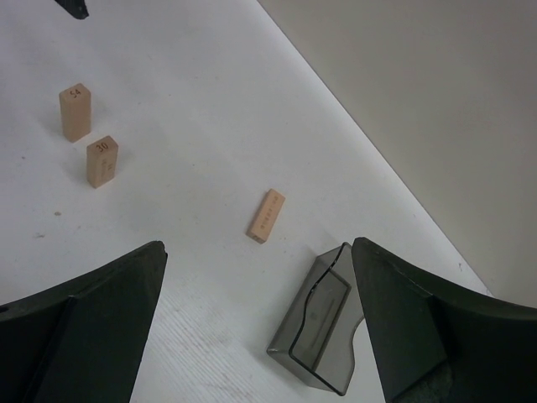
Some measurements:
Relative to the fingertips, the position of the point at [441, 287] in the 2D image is lower.
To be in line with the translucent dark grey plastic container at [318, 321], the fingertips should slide 69 mm right.
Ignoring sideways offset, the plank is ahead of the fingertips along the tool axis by 193 mm.
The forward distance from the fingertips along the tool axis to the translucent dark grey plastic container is 81 mm.
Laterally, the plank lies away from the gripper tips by 1 mm right.
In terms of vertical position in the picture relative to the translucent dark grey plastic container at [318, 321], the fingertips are further up.
